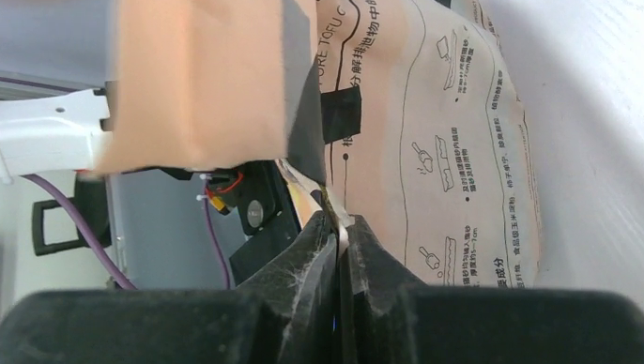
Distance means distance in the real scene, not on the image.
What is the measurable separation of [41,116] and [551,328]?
1.338 ft

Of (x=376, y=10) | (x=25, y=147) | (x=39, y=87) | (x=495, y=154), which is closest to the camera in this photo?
(x=376, y=10)

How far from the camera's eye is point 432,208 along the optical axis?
167mm

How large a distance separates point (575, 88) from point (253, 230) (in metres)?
0.342

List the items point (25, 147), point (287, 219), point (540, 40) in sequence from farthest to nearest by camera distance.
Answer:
point (287, 219) → point (25, 147) → point (540, 40)

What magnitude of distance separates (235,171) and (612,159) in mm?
374

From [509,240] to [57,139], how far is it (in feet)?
1.166

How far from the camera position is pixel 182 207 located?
62.1cm

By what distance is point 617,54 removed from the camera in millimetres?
204

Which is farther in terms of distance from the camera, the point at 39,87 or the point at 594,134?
the point at 39,87

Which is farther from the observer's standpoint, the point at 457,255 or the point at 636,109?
the point at 636,109

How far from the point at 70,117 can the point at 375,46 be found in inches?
12.16

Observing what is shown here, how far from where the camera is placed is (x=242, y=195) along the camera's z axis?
476 millimetres

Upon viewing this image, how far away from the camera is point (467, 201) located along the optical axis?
0.586 feet

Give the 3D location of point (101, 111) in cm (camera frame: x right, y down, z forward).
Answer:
(-19.4, -6.3, 36.5)

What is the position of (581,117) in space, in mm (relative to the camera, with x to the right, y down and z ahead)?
(146, -36, 217)

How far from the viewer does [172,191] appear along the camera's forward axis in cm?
65.4

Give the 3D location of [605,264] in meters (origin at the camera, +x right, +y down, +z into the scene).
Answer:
(0.151, 0.044, 0.207)

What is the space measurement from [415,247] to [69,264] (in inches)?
90.30

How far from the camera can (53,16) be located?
0.573 m

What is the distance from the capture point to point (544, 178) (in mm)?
232

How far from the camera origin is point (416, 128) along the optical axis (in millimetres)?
167

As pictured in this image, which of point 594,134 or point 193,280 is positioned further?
point 193,280
